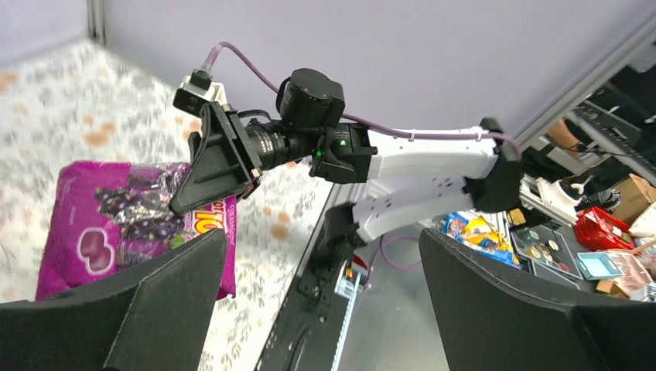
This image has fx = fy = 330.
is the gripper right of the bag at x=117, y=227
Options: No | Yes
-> Yes
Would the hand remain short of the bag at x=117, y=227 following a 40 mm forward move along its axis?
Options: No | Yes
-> Yes
